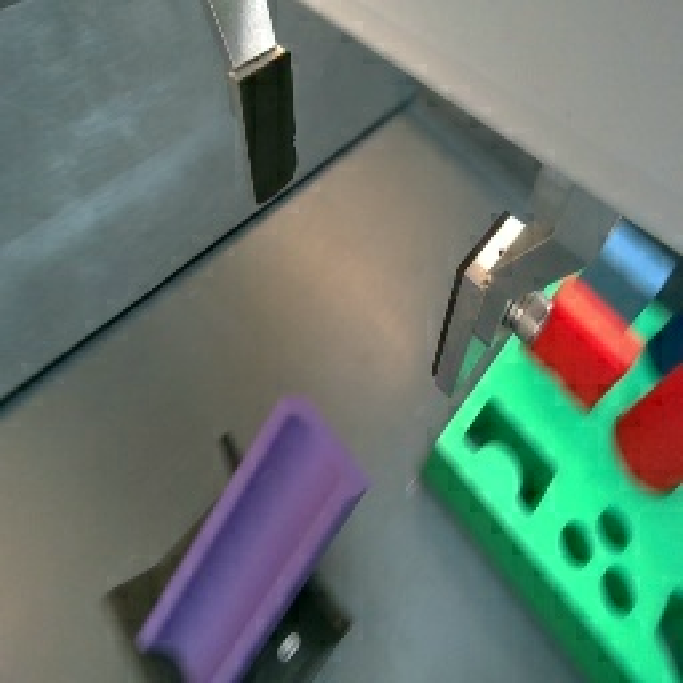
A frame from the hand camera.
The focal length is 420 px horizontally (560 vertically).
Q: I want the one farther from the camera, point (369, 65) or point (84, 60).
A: Point (369, 65), it's more distant.
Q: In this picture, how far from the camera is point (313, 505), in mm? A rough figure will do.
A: The depth is 235 millimetres.
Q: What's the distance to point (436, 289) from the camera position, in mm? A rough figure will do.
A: Looks like 433 millimetres.
